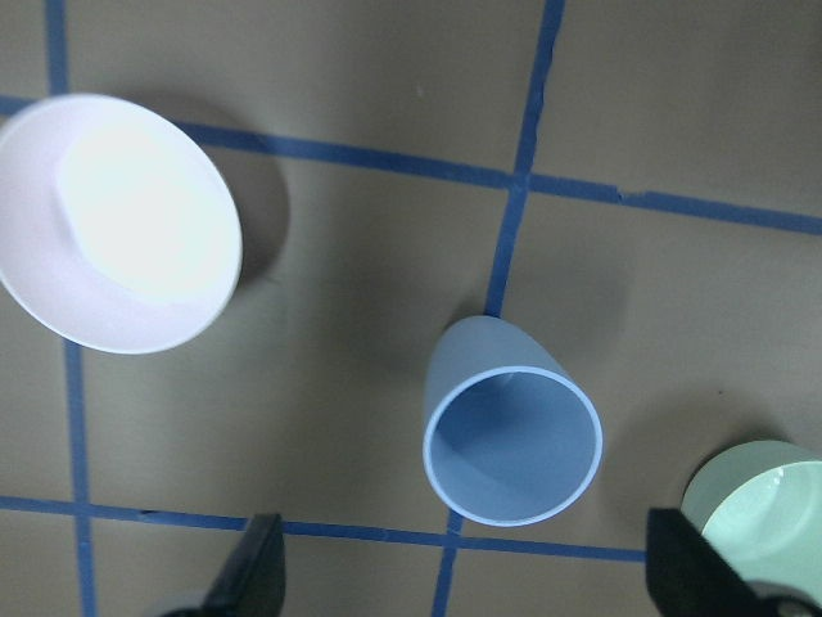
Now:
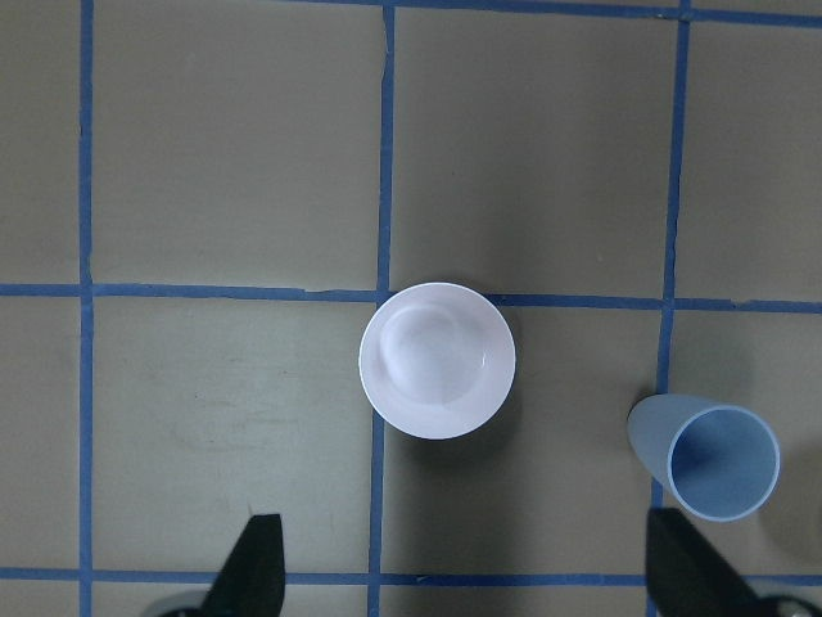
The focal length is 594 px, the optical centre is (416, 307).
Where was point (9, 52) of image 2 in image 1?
out of view
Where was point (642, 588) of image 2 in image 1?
[437, 547]
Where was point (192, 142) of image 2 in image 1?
out of view
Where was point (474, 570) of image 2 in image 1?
[216, 510]
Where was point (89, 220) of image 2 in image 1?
out of view
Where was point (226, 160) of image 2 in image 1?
out of view
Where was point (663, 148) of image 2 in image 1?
out of view
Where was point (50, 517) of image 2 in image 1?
out of view
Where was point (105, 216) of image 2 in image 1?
out of view
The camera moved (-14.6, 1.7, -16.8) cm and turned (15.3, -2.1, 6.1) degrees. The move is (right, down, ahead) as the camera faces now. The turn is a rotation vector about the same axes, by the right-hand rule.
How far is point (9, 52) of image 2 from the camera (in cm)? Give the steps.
In image 1: out of view, so can't triangulate
Depth ≈ 47.3 cm
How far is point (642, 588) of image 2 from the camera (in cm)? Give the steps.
In image 1: (437, 547)
Lens distortion: small
Without the rotation = (437, 547) rotated by (-15.3, 2.1, -6.1) degrees = (503, 755)
Shift in y = 755 - 588 = 167 px
Pixels from centre = 755 - 307 = 448 px
Depth = (focal length * move down - pixels from centre * move ahead) / shift = (594 * 1.7 - 448 * (-16.8)) / 167 = (1009.8 - (-7526.4)) / 167 = 8536.2 / 167 = 51.1 cm
